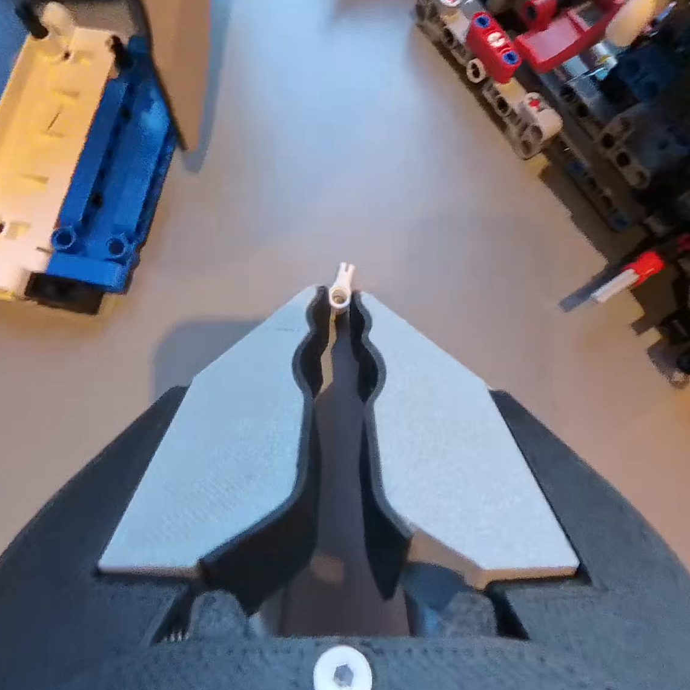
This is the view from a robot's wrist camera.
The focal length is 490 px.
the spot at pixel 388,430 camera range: 8.7 cm.
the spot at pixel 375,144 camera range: 17.3 cm.
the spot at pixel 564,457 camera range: 8.1 cm.
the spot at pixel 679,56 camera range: 13.0 cm.
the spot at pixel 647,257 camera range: 15.1 cm.
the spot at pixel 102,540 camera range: 6.7 cm.
